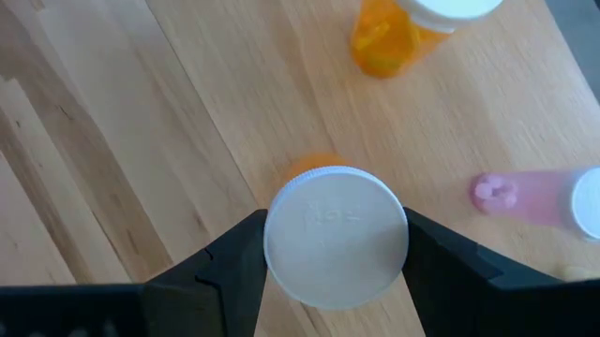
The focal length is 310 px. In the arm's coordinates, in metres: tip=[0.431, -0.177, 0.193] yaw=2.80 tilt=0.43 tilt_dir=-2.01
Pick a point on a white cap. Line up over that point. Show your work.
White cap: pixel (336, 226)
Spot straight below the gripper: (335, 221)
Error right in the image ~ -0.003 m
Error up in the image ~ 0.001 m
Image right, in the arm's axes = (cos(yaw), sin(yaw)) = (cos(2.80), sin(2.80)) = (-0.942, 0.335)
Image up, in the arm's axes = (-sin(yaw), cos(yaw)) = (-0.335, -0.942)
Move = error right * image right + error up * image up = -0.003 * (-0.942, 0.335) + 0.001 * (-0.335, -0.942) = (0.002, -0.002) m
New position = tip + move = (0.431, -0.177) + (0.002, -0.002) = (0.433, -0.179) m
Length of the move = sqrt(0.002**2 + (-0.002)**2) = 0.003 m
Lined up before the move (within 0.02 m)? 0.003 < 0.02, so yes
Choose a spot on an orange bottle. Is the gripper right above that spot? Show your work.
Orange bottle: pixel (403, 26)
Spot straight below the gripper: (335, 221)
Error right in the image ~ 0.025 m
Error up in the image ~ 0.070 m
Image right, in the arm's axes = (cos(yaw), sin(yaw)) = (cos(2.80), sin(2.80)) = (-0.942, 0.335)
Image up, in the arm's axes = (-sin(yaw), cos(yaw)) = (-0.335, -0.942)
Move = error right * image right + error up * image up = 0.025 * (-0.942, 0.335) + 0.070 * (-0.335, -0.942) = (-0.047, -0.058) m
New position = tip + move = (0.431, -0.177) + (-0.047, -0.058) = (0.384, -0.235) m
Length of the move = sqrt((-0.047)**2 + (-0.058)**2) = 0.075 m
Lined up (within 0.02 m)? 0.075 >= 0.02, so no
